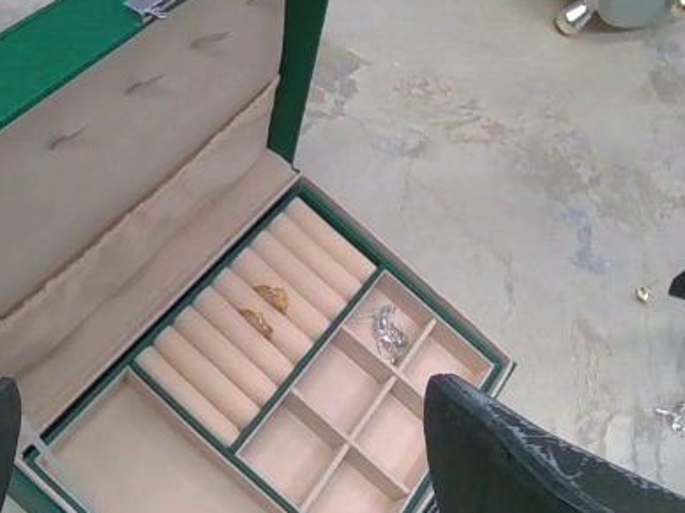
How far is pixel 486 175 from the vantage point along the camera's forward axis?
587 millimetres

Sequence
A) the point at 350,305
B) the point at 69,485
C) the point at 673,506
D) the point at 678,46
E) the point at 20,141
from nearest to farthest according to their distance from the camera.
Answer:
the point at 673,506
the point at 20,141
the point at 69,485
the point at 350,305
the point at 678,46

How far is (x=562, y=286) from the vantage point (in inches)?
22.41

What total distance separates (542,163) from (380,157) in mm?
147

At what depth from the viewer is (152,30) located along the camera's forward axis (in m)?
0.272

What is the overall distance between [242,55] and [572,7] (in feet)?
1.464

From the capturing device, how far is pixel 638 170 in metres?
0.662

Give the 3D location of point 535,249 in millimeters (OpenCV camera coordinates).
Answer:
(139, -5, 574)

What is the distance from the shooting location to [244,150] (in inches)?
15.92

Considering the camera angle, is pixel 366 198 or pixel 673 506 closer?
pixel 673 506

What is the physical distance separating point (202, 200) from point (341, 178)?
0.164 m

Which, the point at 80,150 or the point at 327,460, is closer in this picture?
the point at 80,150

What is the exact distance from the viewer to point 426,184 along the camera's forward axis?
1.834 ft

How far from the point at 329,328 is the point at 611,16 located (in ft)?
1.433

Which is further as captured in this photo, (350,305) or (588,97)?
(588,97)

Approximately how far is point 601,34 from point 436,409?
2.206ft

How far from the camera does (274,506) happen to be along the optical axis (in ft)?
1.159

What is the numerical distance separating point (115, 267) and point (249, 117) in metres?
0.106

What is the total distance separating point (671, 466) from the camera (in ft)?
1.762

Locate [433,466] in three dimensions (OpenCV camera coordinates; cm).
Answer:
(1.6, 3.9, 14.3)

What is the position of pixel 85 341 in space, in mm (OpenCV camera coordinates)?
(-121, 40, 344)

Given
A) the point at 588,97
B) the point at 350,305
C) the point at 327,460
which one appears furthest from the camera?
the point at 588,97

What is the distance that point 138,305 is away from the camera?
363 millimetres
